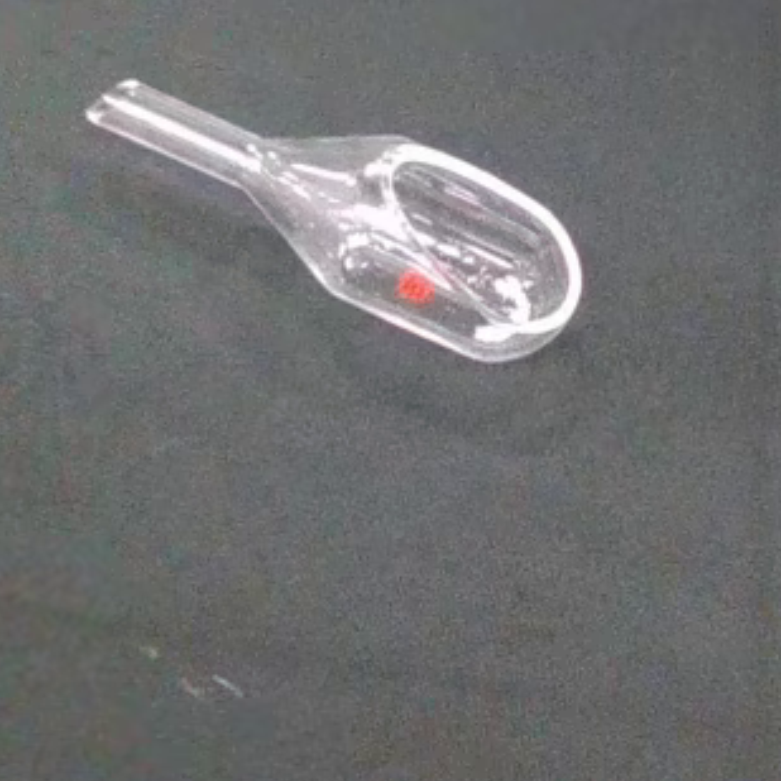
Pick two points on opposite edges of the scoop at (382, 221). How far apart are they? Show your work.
Real size ≈ 11.0 cm
Opposite edges: (107, 91), (575, 312)
Size in the image = √((575 - 107)² + (312 - 91)²) = 518 px
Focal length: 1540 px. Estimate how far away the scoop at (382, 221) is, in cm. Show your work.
Distance from the camera = focal length · real size / size in the image = 1540 · 11.0 / 518 = 32.7 cm
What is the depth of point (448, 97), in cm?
37.0
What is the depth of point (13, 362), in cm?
29.7
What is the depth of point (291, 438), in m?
0.304
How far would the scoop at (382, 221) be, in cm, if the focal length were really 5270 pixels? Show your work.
Distance from the camera = focal length · real size / size in the image = 5270 · 11.0 / 518 = 111.9 cm
